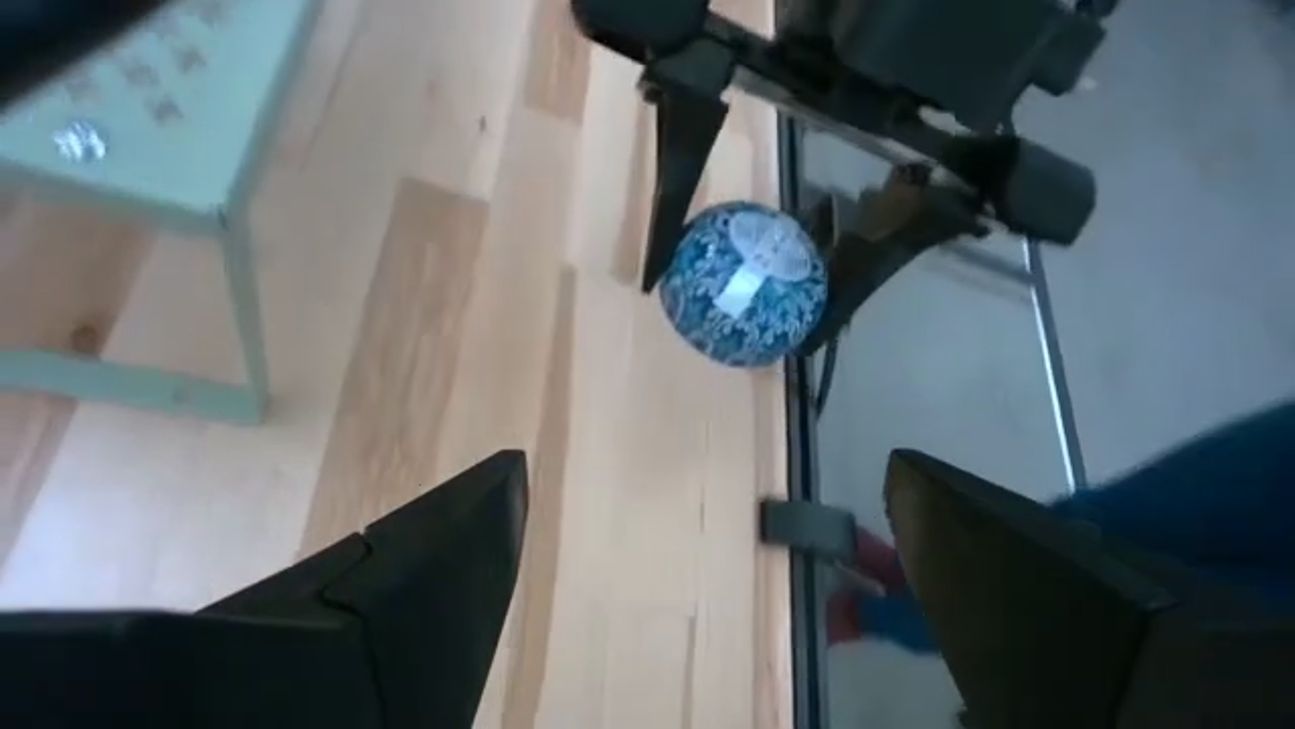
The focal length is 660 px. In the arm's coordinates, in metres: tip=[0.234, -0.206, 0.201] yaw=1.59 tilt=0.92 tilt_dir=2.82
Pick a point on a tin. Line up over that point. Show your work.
Tin: pixel (743, 286)
Spot straight below the gripper: (473, 635)
Offset right in the image ≈ 0.054 m
Offset up in the image ≈ 0.103 m
Image right, in the arm's axes = (cos(yaw), sin(yaw)) = (cos(1.59), sin(1.59)) = (-0.019, 1.000)
Image up, in the arm's axes = (-sin(yaw), cos(yaw)) = (-1.000, -0.019)
Move = offset right * image right + offset up * image up = 0.054 * (-0.019, 1.000) + 0.103 * (-1.000, -0.019) = (-0.104, 0.052) m
Target = tip + move = (0.234, -0.206) + (-0.104, 0.052) = (0.130, -0.154) m
Distance to move = sqrt((-0.104)^2 + 0.052^2) = 0.116 m
Lined up before moving (within 0.02 m)? 0.116 >= 0.02, so no
